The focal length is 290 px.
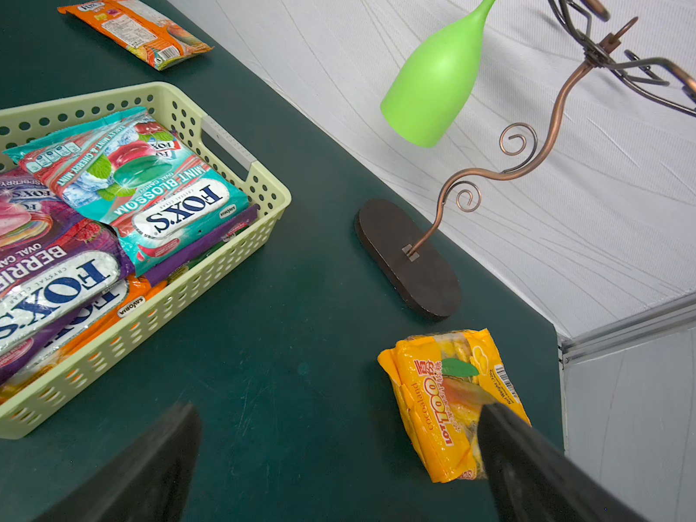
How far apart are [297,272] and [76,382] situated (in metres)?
0.239

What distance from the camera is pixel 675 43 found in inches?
13.94

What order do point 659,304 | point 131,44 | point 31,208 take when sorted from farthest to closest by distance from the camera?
point 659,304 → point 131,44 → point 31,208

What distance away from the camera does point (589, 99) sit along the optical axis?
1.349ft

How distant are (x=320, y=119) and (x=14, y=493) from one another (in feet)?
1.983

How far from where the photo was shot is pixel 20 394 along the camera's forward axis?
0.162 metres

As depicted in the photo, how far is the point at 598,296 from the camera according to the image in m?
0.557

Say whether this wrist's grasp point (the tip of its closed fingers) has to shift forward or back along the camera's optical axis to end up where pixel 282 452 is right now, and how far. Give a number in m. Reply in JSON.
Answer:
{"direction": "forward", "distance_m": 0.189}

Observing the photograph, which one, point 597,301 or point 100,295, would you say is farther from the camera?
point 597,301

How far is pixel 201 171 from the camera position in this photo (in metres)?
0.318

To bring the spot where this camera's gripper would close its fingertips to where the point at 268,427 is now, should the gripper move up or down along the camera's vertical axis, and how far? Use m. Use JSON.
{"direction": "down", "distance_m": 0.105}

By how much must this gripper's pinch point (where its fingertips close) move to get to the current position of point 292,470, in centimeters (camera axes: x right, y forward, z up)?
(-5.0, 18.6, -13.8)

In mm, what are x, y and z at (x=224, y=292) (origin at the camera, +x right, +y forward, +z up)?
(-145, 336, -34)

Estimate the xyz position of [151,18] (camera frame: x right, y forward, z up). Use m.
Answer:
(-0.349, 0.491, 0.398)

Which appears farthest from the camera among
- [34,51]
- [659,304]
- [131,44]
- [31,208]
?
[659,304]

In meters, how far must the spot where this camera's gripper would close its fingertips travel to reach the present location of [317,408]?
0.249

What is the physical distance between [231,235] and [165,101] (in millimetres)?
173

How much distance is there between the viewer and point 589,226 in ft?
1.641

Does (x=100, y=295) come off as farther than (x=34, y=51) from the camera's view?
No

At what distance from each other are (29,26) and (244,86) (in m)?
0.307

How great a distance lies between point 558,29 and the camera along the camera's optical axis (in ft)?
1.261

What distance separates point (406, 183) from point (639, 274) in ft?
1.349

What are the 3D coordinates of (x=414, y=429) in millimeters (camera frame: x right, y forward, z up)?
(71, 322, -168)

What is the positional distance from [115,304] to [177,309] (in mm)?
51

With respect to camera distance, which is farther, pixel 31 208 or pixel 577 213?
pixel 577 213

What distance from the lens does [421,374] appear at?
0.340 metres

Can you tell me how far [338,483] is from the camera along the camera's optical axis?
295 mm
